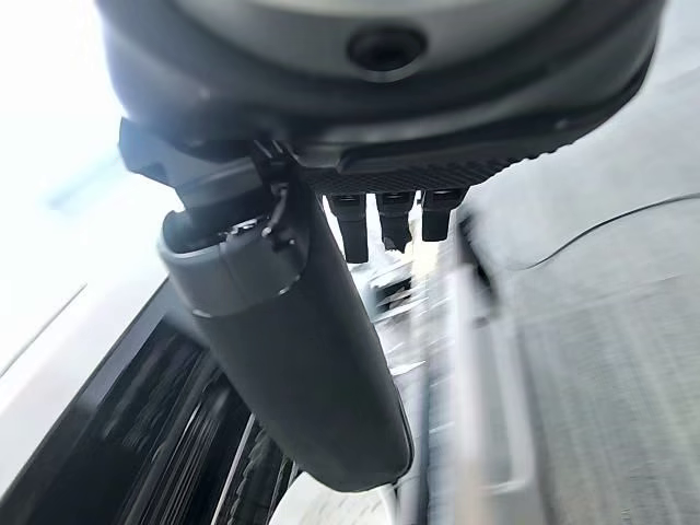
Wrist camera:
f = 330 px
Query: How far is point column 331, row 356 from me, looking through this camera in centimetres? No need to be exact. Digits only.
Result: 8
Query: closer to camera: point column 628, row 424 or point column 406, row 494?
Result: point column 406, row 494
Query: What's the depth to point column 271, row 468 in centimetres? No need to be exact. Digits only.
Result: 46
